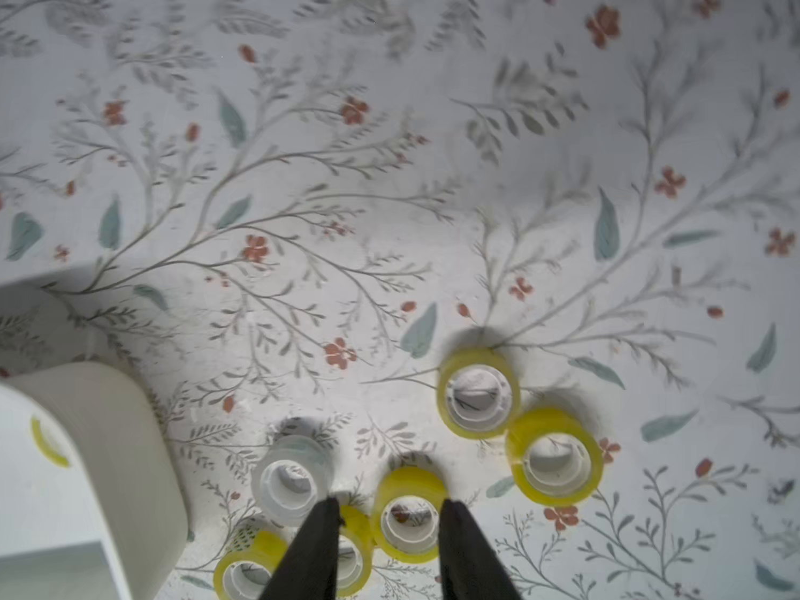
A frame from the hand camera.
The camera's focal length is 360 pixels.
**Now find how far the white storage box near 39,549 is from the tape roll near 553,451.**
About 37 centimetres, straight-line.

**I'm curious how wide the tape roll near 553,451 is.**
It's about 5 centimetres across.

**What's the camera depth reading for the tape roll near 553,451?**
Its depth is about 22 centimetres.

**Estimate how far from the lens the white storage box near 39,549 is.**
Close to 26 centimetres.

